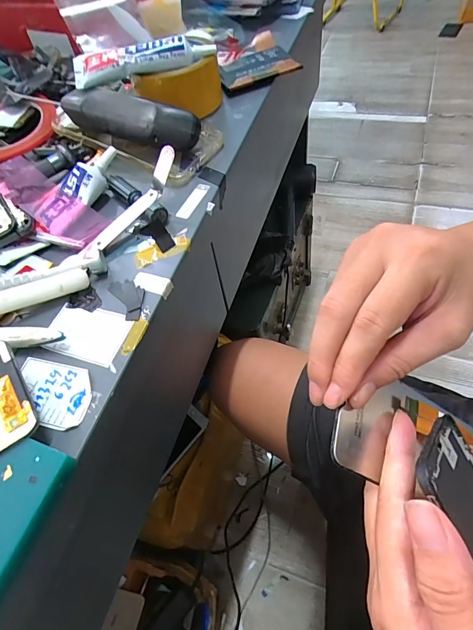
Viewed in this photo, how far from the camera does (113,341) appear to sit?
9.94 inches

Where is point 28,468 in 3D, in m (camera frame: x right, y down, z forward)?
(-0.109, 0.081, 0.193)

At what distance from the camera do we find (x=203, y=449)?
633mm

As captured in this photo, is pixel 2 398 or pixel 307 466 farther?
pixel 307 466

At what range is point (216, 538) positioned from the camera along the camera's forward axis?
2.652 ft

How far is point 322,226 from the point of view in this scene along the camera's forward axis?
132.4 centimetres

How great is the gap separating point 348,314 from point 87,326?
0.179 metres

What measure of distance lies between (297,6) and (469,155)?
1204 millimetres

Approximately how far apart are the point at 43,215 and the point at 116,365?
0.172 metres

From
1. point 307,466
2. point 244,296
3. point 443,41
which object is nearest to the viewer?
point 307,466

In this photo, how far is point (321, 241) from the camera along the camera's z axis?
1.282 m

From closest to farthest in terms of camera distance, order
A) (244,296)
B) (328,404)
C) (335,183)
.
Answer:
(328,404) < (244,296) < (335,183)

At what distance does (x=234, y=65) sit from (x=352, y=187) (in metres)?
1.090

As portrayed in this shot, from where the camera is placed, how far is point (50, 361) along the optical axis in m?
0.250

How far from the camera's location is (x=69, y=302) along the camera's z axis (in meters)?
0.276

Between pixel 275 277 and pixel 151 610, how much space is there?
649 mm

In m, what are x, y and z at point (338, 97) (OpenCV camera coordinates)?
(0.518, -1.106, 1.881)

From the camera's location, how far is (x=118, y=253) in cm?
30.1

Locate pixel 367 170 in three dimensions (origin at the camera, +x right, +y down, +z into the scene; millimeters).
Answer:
(523, -576, 1471)

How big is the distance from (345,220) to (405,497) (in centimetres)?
124.3

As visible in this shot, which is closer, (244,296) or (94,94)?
(94,94)

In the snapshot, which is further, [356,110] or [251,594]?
[356,110]

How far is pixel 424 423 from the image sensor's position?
0.790ft
